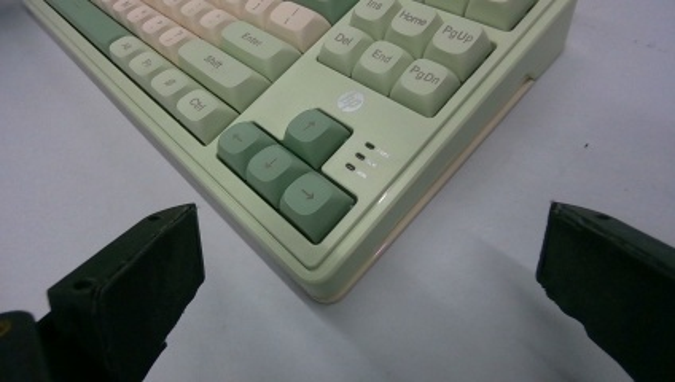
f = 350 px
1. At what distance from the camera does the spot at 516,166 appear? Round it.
5in
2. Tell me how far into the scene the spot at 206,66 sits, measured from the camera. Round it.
6in
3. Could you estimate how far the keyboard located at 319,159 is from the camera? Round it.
5in
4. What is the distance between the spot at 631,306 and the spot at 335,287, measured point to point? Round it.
3in
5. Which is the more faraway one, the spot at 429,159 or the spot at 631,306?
The spot at 429,159
